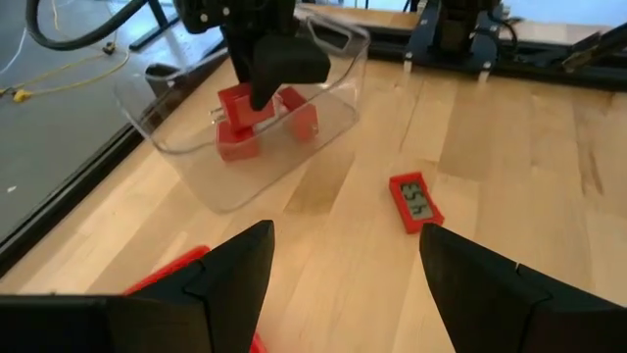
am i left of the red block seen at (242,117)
nope

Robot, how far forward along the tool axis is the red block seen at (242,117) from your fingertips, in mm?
approx. 269 mm

